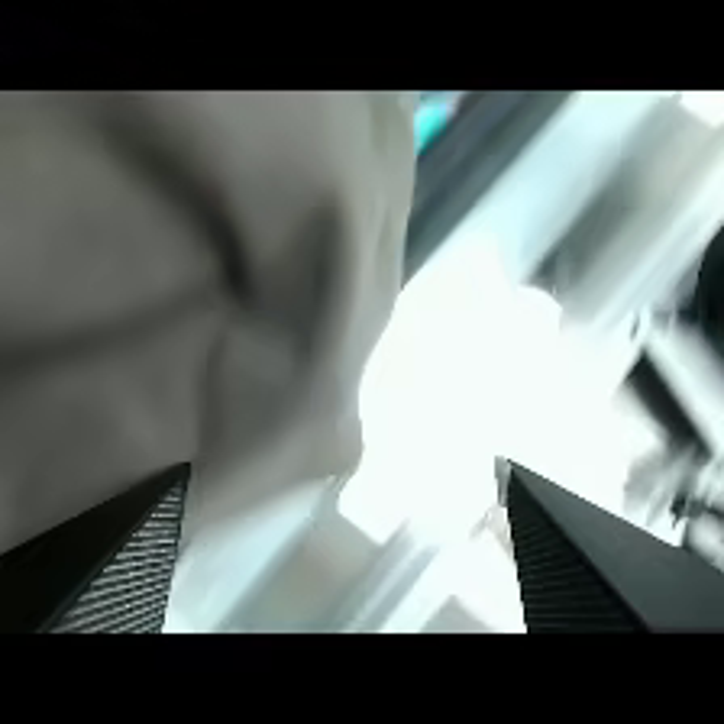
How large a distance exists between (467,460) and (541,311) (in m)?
0.074

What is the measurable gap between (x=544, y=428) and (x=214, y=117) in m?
0.206

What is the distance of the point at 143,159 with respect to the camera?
243 millimetres

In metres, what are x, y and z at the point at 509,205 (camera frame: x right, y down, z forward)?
(0.071, -0.070, 0.321)

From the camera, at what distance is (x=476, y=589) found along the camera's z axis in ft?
1.226

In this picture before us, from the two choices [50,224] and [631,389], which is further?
[631,389]

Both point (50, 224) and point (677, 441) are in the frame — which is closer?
point (50, 224)

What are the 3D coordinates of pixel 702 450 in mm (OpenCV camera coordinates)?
(199, 42, 423)

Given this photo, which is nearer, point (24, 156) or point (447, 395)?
point (24, 156)

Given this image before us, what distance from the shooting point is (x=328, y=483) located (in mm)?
319

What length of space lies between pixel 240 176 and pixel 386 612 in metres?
0.204

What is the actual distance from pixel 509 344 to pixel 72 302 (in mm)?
186

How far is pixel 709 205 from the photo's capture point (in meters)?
0.363

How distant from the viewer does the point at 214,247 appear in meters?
0.266

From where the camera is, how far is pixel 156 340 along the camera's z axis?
267mm

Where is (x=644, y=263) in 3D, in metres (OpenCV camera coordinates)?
(0.142, -0.051, 0.359)

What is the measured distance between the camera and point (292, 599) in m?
0.329

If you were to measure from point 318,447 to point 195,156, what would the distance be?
4.82 inches

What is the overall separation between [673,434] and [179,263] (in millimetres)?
285

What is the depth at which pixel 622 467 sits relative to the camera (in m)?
0.401

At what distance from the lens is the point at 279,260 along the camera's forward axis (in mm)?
278
